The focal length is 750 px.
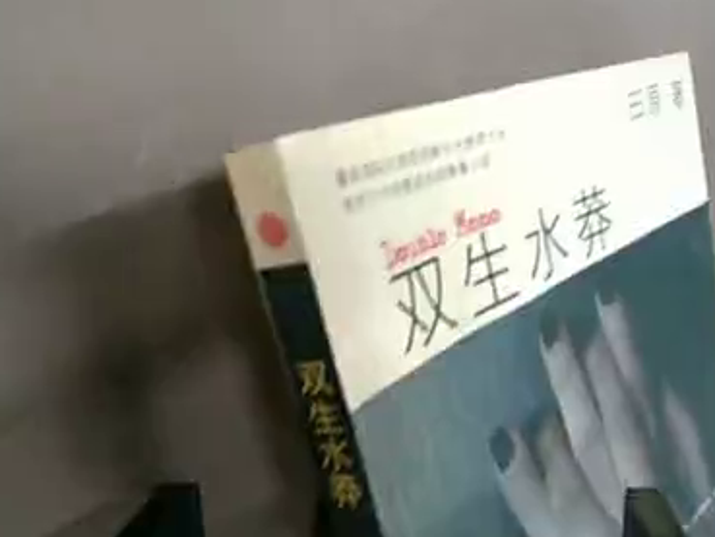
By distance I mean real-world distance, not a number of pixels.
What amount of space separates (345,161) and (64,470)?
0.259ft

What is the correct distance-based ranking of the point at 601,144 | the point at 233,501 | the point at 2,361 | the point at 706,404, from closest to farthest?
the point at 2,361 < the point at 233,501 < the point at 601,144 < the point at 706,404

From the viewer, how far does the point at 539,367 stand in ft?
0.58

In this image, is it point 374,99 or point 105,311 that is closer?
point 105,311

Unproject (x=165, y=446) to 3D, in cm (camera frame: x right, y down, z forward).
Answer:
(-3.9, 3.6, 16.0)

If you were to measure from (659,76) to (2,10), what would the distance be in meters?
0.17

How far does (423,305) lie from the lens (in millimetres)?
152

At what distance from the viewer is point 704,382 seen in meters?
0.23

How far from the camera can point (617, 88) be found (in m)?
0.20

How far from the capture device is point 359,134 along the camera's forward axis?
0.14 m

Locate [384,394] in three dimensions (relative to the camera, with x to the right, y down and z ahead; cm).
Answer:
(0.5, 2.4, 14.3)

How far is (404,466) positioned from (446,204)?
0.177ft

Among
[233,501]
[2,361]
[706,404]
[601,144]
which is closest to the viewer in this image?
[2,361]

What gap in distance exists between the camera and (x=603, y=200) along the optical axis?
19.7 centimetres

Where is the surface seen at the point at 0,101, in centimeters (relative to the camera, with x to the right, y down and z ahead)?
(-6.3, -3.0, 14.3)

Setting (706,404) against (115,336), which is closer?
(115,336)

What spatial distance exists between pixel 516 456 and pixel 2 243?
0.11 metres

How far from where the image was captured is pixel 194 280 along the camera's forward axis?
16.2 cm

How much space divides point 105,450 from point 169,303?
31 millimetres

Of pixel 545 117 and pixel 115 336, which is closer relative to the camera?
pixel 115 336

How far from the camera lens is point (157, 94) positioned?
6.19 inches

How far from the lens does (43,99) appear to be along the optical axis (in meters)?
0.15

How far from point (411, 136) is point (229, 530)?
93 mm
